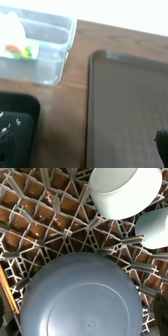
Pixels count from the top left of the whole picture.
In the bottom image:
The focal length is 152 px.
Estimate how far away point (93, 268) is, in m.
0.218
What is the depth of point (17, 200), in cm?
30.5
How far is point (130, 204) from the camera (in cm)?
22.8
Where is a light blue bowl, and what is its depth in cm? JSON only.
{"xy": [88, 301], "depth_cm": 20.6}
